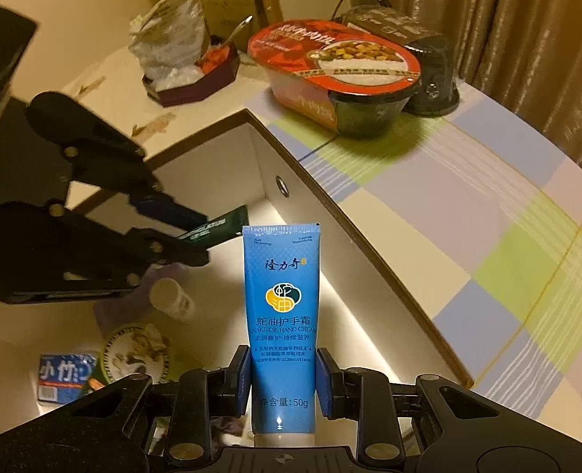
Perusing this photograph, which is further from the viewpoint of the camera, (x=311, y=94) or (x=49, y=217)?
(x=311, y=94)

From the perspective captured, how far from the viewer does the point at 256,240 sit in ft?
0.543

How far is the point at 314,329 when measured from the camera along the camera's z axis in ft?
0.464

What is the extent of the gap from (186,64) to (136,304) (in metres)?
0.877

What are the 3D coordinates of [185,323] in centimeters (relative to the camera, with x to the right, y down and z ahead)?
(-9.5, 7.7, 28.5)

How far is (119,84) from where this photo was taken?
105.3 centimetres

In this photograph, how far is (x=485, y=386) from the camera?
23.0 cm

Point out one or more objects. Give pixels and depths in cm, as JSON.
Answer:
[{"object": "blue hand cream tube", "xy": [282, 305], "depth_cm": 14.7}, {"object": "round tin", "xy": [135, 357], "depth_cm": 24.4}, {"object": "green tube", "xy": [213, 230], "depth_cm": 21.6}, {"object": "small white bottle", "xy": [173, 296], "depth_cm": 25.1}, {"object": "checked tablecloth", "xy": [508, 234], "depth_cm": 29.9}, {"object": "blue packet", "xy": [65, 375], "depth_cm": 23.3}]

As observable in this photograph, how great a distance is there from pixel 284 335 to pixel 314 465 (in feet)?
0.299

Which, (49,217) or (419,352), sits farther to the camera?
(419,352)

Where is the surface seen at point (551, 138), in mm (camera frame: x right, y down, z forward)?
(1069, -444, 1032)

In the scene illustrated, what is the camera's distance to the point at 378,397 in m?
0.076

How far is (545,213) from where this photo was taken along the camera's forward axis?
307 millimetres

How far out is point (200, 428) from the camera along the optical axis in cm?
5.9

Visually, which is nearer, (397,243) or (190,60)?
(397,243)

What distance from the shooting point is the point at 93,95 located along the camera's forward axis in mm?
1051

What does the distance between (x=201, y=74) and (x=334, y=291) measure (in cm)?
83.6

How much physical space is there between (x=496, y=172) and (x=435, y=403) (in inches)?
14.30
